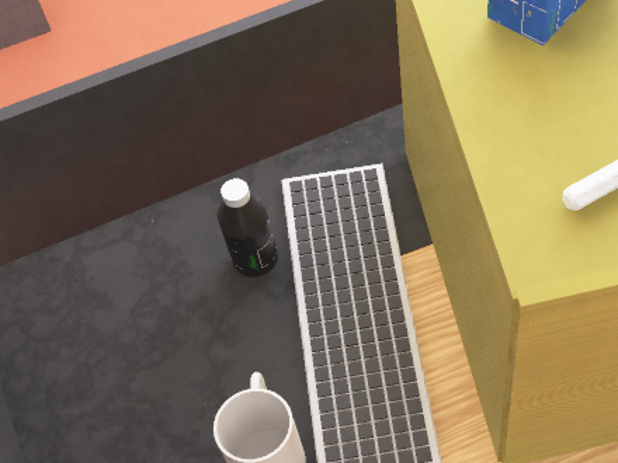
- I'm wondering how far the keyboard at (358, 341) is from the screwdriver at (615, 174). Measure in inches. A rough figure will do.
= 17
- Estimate the true distance between pixel (212, 357) and pixel (416, 441). Measure in inches. A rough figure will do.
= 10
- Is it the screwdriver at (615, 174) or the keyboard at (358, 341) that's farther from the camera?
= keyboard
- how far away is the mug at (256, 437) from the camera in this shot
Measure in inches. A rough figure will do.
= 44
- Please tell me the depth of pixel (381, 296) as seen from the camera. Measure in inches. A rough figure will do.
= 47
- Please verify whether the lens is less than 30 inches from pixel (106, 226).
= No
- When you look at this picture and think about how far things are from the camera, which would you say is nearer, pixel (28, 317) or pixel (416, 441)?
= pixel (416, 441)
